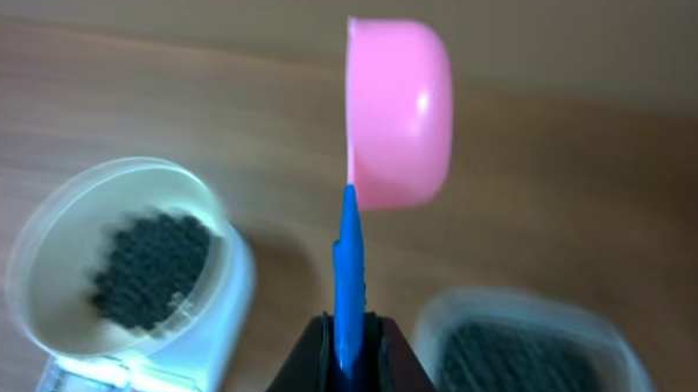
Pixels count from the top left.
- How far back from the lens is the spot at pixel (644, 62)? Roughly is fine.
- 0.41 meters
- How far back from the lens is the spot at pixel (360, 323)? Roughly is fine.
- 0.08 meters
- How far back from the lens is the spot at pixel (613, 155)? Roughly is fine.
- 0.43 meters
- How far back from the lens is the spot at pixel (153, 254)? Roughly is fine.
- 0.36 meters
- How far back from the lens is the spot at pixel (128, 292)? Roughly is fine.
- 0.34 meters
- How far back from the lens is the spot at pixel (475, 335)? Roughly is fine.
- 0.29 meters
